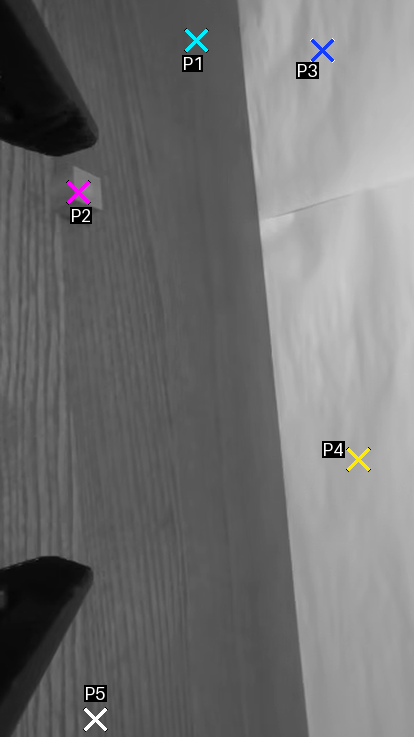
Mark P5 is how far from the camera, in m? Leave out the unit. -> 0.306
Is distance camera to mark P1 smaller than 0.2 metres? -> No
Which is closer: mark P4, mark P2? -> mark P2
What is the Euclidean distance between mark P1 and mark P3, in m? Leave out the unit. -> 0.197
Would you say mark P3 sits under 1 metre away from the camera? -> Yes
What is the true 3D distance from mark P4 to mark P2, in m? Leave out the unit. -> 0.484
